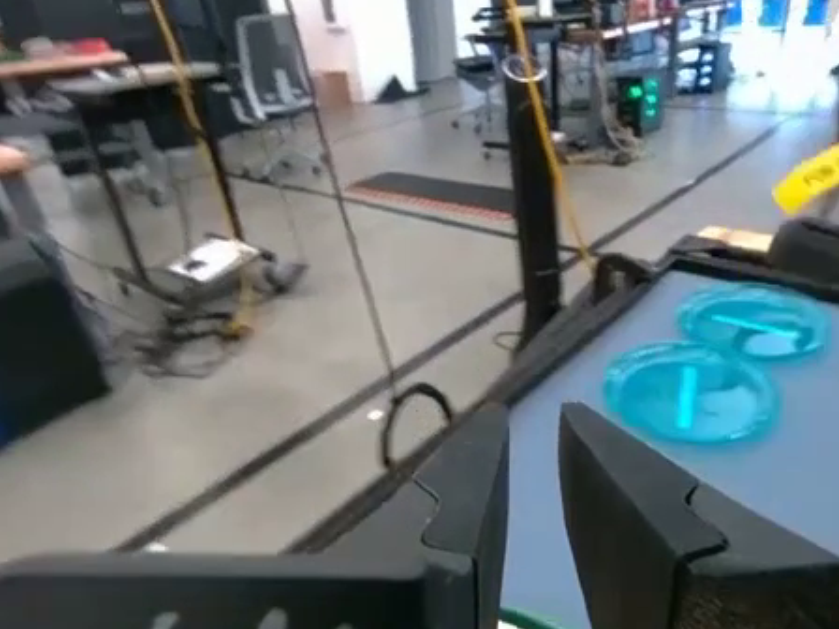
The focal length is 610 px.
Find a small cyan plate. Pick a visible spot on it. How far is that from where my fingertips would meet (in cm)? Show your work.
Where the fingertips would meet: at (533, 441), depth ~ 11.0 cm
Small cyan plate: at (690, 395), depth ~ 56.2 cm
Forward = object depth - fingertip depth = 56.2 - 11.0 = 45.2 cm
Right of the fingertips ~ 18.8 cm
Down from the fingertips ~ 3.7 cm
Distance = sqrt(forward**2 + right**2 + down**2) = sqrt(45.2**2 + 18.8**2 + 3.7**2) = 49.1 cm
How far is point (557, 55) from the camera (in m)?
4.377
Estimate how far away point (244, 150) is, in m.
4.898
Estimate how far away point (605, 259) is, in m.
0.776
